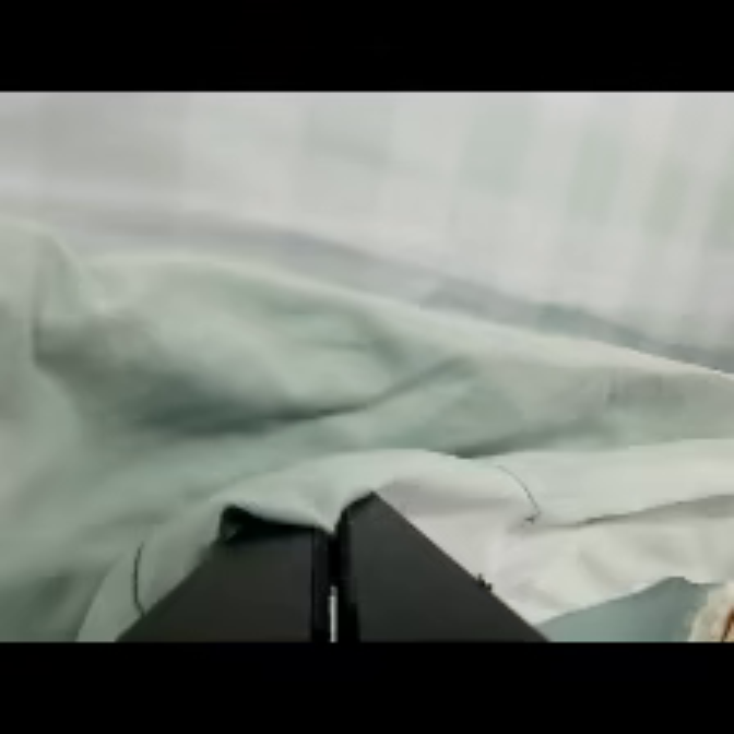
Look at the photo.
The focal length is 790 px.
Distance of the spot at (611, 116) relative to the spot at (381, 113)?
A. 26.6 cm
B. 110.3 cm
C. 13.0 cm
D. 54.1 cm
Answer:
C. 13.0 cm
Looking at this photo, what's the depth of the spot at (512, 116)?
A. 75.3 cm
B. 47.6 cm
C. 30.1 cm
D. 19.1 cm
Answer:
C. 30.1 cm
The spot at (614, 240) to the spot at (715, 234), how far?
A. 19.4 cm
B. 10.9 cm
Answer:
B. 10.9 cm
The spot at (512, 116) and the spot at (565, 178): distance?
A. 2.8 cm
B. 9.4 cm
C. 5.2 cm
Answer:
C. 5.2 cm
